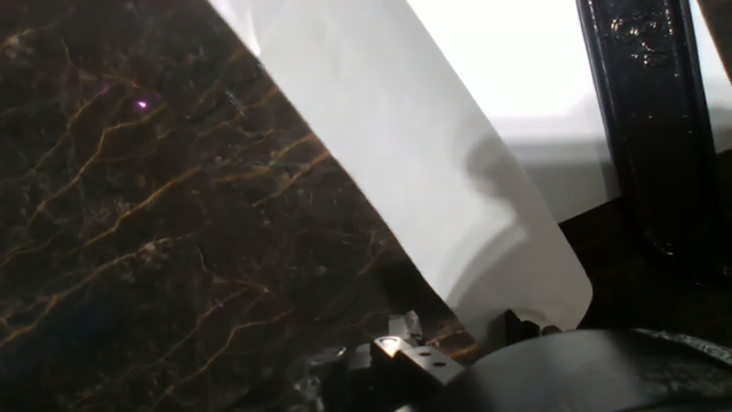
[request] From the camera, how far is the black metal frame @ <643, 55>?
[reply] 264 millimeters
